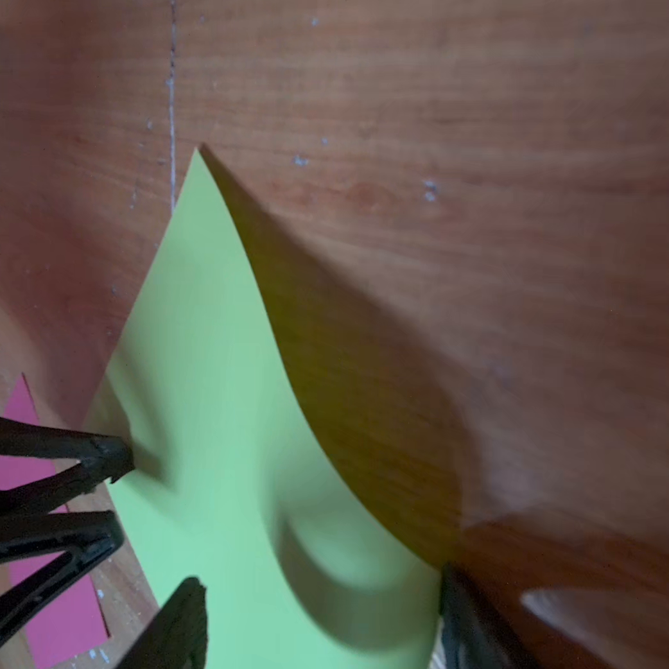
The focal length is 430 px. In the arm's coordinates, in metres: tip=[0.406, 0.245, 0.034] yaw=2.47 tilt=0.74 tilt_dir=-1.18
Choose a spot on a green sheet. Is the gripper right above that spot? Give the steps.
Green sheet: pixel (237, 507)
Spot straight below the gripper: (375, 559)
Error right in the image ≈ -0.051 m
Error up in the image ≈ -0.001 m
Image right, in the arm's axes = (cos(yaw), sin(yaw)) = (cos(2.47), sin(2.47)) = (-0.783, 0.622)
Image up, in the arm's axes = (-sin(yaw), cos(yaw)) = (-0.622, -0.783)
Move = error right × image right + error up × image up = -0.051 × (-0.783, 0.622) + (-0.001) × (-0.622, -0.783) = (0.041, -0.031) m
New position = tip + move = (0.406, 0.245) + (0.041, -0.031) = (0.447, 0.214) m
Length of the move = √(0.041² + (-0.031)²) = 0.051 m
Lined up (within 0.02 m)? 0.051 ≥ 0.02, so no
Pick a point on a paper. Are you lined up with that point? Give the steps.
Paper: pixel (65, 630)
Spot straight below the gripper: (375, 559)
Error right in the image ≈ -0.217 m
Error up in the image ≈ -0.127 m
Image right, in the arm's axes = (cos(yaw), sin(yaw)) = (cos(2.47), sin(2.47)) = (-0.783, 0.622)
Image up, in the arm's axes = (-sin(yaw), cos(yaw)) = (-0.622, -0.783)
Move = error right × image right + error up × image up = -0.217 × (-0.783, 0.622) + (-0.127) × (-0.622, -0.783) = (0.249, -0.036) m
New position = tip + move = (0.406, 0.245) + (0.249, -0.036) = (0.655, 0.209) m
Length of the move = √(0.249² + (-0.036)²) = 0.252 m
Lined up (within 0.02 m)? 0.252 ≥ 0.02, so no
